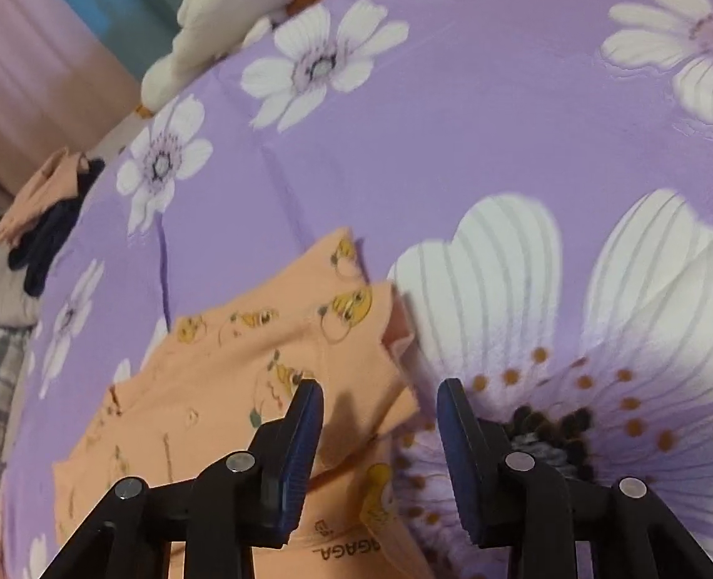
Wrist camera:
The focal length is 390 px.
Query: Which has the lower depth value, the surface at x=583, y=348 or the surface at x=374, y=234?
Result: the surface at x=583, y=348
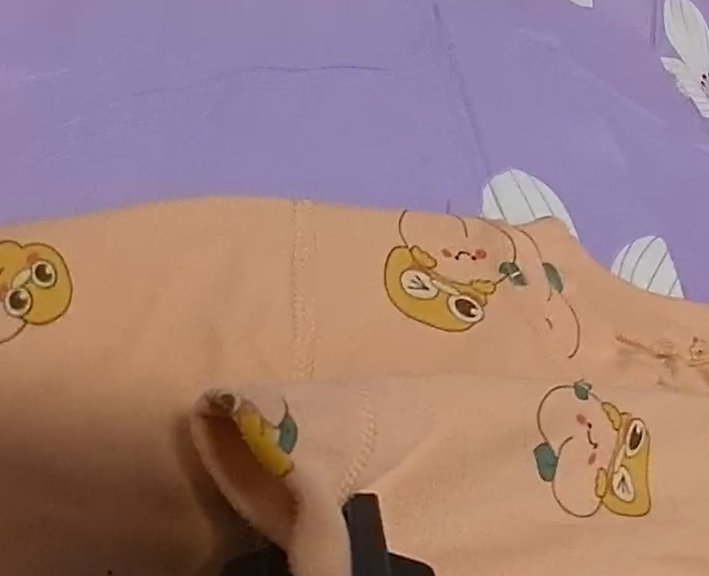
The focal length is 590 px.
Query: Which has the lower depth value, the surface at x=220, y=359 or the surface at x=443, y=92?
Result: the surface at x=220, y=359
